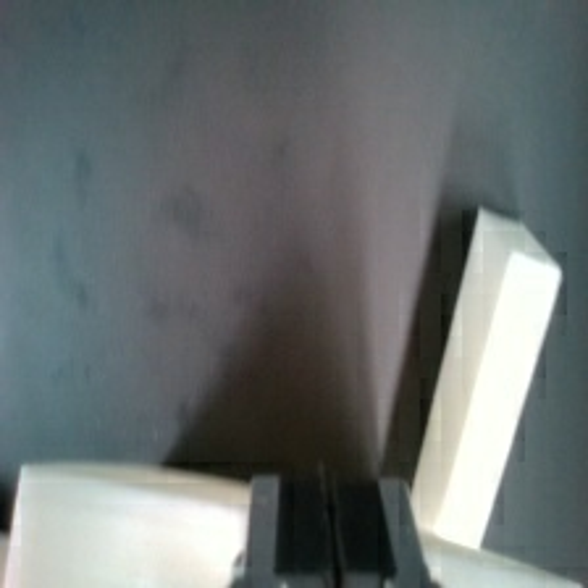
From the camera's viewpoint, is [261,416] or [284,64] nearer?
[284,64]

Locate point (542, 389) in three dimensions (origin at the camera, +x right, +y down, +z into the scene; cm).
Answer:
(11.9, 2.8, 20.4)

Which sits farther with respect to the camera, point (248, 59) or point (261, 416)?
point (261, 416)

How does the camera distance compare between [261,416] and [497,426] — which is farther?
[261,416]

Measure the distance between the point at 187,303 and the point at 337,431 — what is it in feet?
0.265

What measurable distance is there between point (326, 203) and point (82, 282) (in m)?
0.110

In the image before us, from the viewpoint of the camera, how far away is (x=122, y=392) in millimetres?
199

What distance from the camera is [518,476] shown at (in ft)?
0.708

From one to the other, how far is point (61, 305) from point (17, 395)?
3.9 cm

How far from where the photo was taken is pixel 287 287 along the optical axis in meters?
0.187

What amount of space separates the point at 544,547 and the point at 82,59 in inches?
10.37

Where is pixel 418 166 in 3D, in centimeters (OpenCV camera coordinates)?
(5.1, -2.9, 17.5)

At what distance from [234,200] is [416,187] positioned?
0.254ft

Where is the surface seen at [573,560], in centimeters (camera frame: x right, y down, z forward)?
(15.4, 8.5, 23.1)

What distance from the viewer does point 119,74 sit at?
0.164 meters

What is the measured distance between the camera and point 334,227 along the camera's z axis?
0.593 ft

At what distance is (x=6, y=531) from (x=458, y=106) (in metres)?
0.252

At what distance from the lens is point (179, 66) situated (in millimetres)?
164

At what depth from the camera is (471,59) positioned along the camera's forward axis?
16.5 cm

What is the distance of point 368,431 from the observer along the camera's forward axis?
8.15 inches

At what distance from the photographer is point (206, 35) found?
6.35 inches
